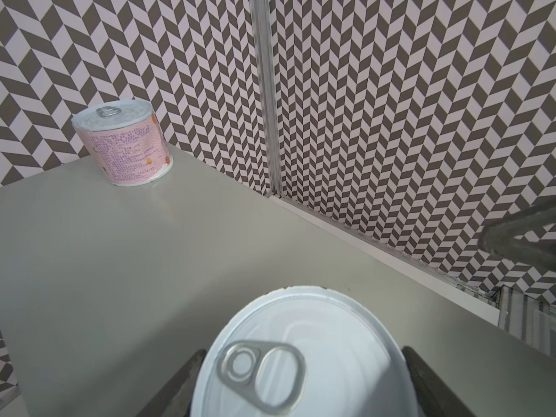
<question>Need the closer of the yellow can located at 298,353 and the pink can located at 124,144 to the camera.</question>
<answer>yellow can</answer>
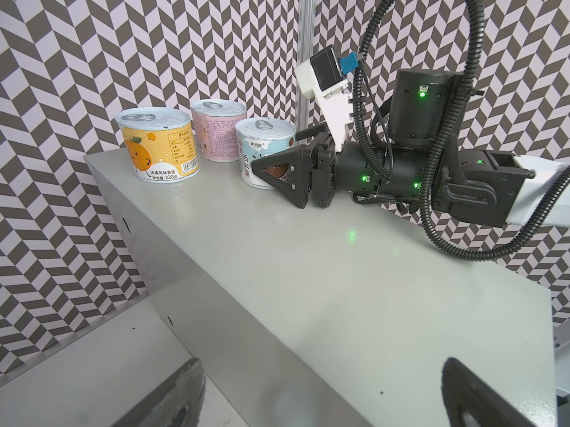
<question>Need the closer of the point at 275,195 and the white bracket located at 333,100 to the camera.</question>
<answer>white bracket located at 333,100</answer>
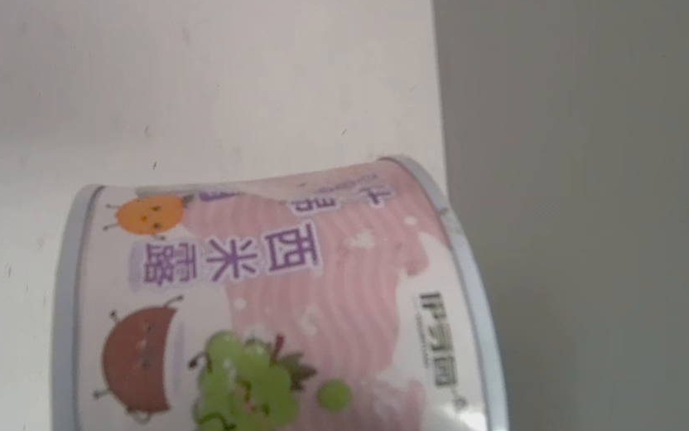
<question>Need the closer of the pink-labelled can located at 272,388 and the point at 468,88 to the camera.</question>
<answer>pink-labelled can located at 272,388</answer>
